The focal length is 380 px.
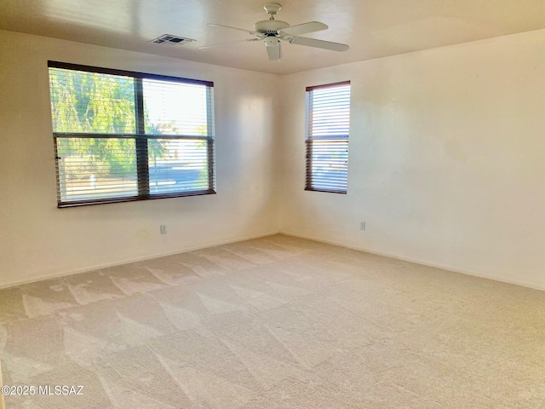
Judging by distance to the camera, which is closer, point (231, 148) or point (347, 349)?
point (347, 349)

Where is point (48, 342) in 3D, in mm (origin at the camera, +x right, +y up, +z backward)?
(-1646, -1013, -2762)

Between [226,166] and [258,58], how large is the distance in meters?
1.58

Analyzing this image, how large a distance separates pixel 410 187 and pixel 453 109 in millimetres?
1022

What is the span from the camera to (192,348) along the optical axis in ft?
8.82

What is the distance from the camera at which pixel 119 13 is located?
10.3 feet

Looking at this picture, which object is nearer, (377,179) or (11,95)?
(11,95)

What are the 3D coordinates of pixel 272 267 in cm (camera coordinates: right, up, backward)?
(1, -75, -451)

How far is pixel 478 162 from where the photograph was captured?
411 cm

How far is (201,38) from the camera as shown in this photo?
3.89 metres

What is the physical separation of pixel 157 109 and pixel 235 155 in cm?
133

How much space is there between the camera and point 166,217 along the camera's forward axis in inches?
195

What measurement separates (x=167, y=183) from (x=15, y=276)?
6.39 ft

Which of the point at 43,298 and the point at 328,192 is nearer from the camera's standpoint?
the point at 43,298

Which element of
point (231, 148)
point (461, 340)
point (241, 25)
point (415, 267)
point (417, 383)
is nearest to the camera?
point (417, 383)

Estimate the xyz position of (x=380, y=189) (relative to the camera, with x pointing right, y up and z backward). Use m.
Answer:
(1.43, 0.20, -4.98)

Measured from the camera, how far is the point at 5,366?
2.45 m

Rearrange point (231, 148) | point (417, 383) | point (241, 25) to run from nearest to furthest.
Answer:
point (417, 383) < point (241, 25) < point (231, 148)

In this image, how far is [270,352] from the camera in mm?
2623

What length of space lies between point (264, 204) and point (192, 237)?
1.38 metres

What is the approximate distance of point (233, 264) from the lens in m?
4.60

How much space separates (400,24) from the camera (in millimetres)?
3412

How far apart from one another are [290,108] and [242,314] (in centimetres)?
371
